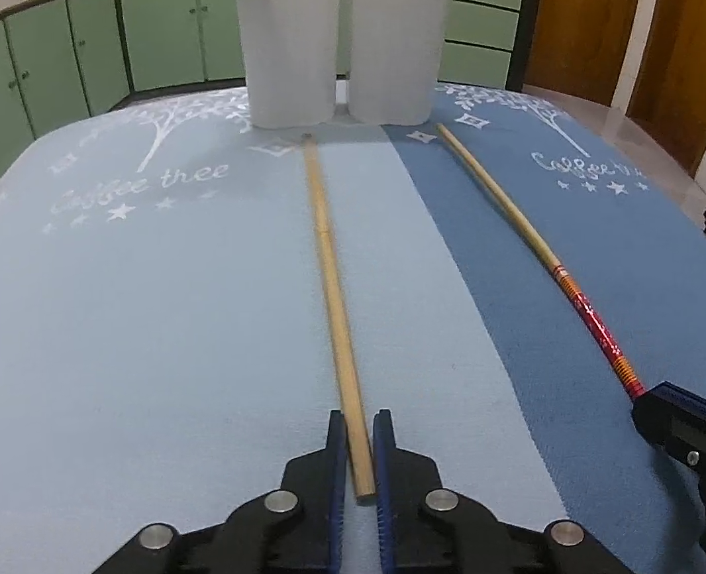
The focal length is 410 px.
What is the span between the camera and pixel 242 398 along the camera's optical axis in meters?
0.132

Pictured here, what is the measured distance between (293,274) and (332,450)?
9.1 centimetres

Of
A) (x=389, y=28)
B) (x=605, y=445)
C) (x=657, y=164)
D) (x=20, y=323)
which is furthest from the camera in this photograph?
(x=657, y=164)

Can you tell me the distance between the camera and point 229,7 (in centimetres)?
159.8

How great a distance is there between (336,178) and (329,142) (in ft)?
0.169

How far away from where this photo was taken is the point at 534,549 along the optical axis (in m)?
0.063

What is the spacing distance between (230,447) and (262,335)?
47 mm

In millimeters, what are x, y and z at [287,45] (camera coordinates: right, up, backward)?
(-45, 165, -239)

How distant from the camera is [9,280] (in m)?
0.170

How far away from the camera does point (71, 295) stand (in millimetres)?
163

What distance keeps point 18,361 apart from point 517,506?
20.9cm

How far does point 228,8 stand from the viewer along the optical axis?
5.265ft

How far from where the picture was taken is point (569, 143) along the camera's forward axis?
305 millimetres

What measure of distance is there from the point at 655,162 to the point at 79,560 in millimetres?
2431

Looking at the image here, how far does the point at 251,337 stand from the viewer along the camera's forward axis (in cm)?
15.1

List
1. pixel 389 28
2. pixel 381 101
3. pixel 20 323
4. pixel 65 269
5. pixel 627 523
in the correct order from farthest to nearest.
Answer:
pixel 381 101 → pixel 389 28 → pixel 65 269 → pixel 20 323 → pixel 627 523

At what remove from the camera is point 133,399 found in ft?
0.421

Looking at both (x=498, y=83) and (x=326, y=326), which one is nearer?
(x=326, y=326)

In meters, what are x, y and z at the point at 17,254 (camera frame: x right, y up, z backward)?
(-0.206, 0.025, -0.186)

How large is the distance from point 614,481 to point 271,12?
307mm

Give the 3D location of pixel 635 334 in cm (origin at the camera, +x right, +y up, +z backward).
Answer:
(13.3, -2.0, -15.7)

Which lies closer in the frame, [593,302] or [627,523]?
[627,523]

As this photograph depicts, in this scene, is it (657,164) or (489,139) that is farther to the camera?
(657,164)
